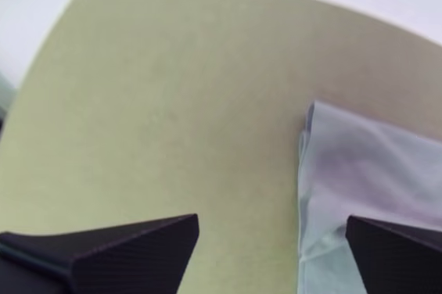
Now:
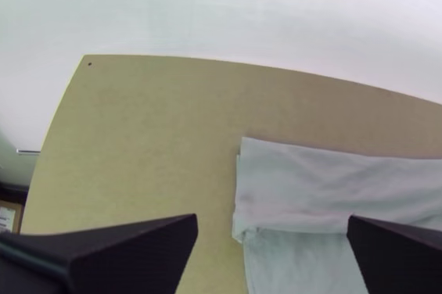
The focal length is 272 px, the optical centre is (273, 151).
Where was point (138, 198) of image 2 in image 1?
[136, 193]
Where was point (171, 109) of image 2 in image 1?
[201, 50]
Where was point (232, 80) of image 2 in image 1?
[295, 16]
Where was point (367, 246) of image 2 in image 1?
on the gripper
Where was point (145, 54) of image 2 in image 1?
out of view
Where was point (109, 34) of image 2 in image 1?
out of view
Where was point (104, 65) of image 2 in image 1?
out of view
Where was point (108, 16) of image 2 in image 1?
out of view
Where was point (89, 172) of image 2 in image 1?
[67, 145]
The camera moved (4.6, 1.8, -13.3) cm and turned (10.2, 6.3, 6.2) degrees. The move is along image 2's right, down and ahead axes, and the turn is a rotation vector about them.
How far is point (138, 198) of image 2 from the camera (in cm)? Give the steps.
Same point in image 1: (136, 193)
Lens distortion: too large to triangulate
Depth ≈ 29.3 cm
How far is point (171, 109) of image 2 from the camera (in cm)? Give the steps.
Same point in image 1: (201, 50)
Lens distortion: too large to triangulate
Depth ≈ 36.9 cm
